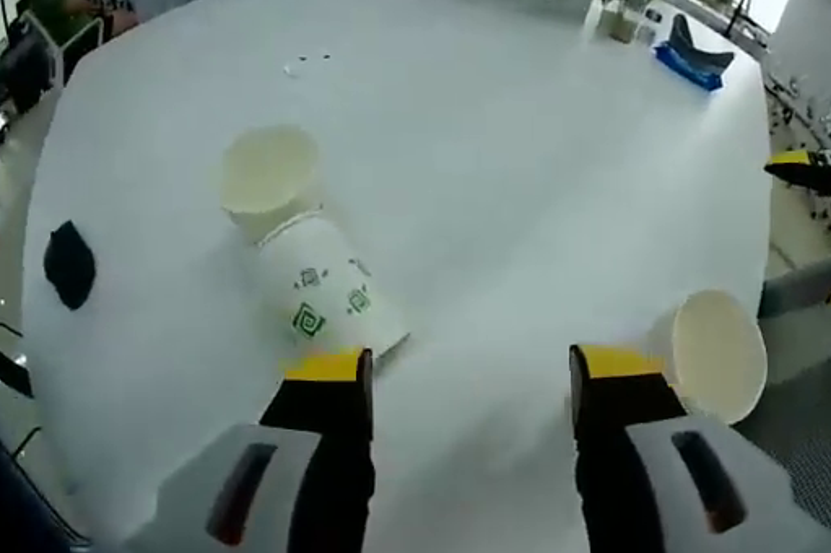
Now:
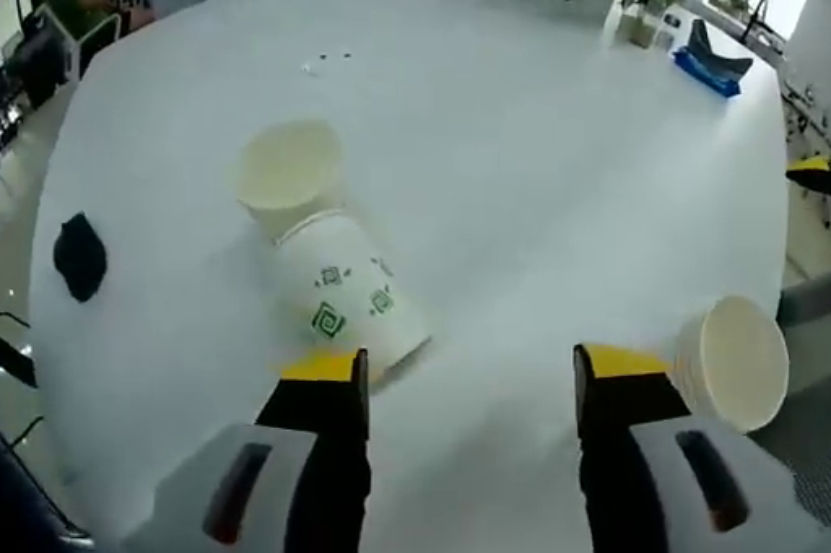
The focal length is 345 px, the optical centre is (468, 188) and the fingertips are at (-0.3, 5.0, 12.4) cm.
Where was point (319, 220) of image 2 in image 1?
[299, 222]
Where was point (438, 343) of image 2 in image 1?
[417, 340]
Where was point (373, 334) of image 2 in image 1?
[351, 332]
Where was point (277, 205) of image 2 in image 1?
[255, 210]
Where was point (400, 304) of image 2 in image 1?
[378, 303]
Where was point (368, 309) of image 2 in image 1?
[345, 309]
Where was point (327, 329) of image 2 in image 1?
[307, 328]
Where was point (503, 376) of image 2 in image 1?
[487, 372]
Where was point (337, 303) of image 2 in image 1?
[316, 303]
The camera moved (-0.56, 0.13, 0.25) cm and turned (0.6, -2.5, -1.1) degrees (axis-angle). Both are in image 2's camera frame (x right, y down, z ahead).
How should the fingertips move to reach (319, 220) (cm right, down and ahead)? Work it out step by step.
Same point in image 1: (299, 222)
Lens distortion: small
Without the rotation = (299, 222) rotated by (-0.6, 2.5, 1.1) degrees = (316, 222)
Shift in x = 316 - 319 = -3 px, too small to triangulate
Depth ~ 16.8 cm
Right of the camera ~ -7.8 cm
Down from the camera ~ 1.7 cm
Offset = (right, down, depth) - fingertips = (-7.8, 1.7, 16.8) - (-0.3, 5.0, 12.4) = (-7.5, -3.3, 4.4) cm
Between the fingers? no
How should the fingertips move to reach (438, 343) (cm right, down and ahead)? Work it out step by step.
Same point in image 1: (417, 340)
Lens distortion: small
Without the rotation = (417, 340) rotated by (-0.6, 2.5, 1.1) degrees = (429, 343)
Shift in x = 429 - 438 = -9 px, too small to triangulate
Depth ~ 20.0 cm
Right of the camera ~ -1.9 cm
Down from the camera ~ 9.7 cm
Offset = (right, down, depth) - fingertips = (-1.9, 9.7, 20.0) - (-0.3, 5.0, 12.4) = (-1.6, 4.7, 7.6) cm
Between the fingers? no
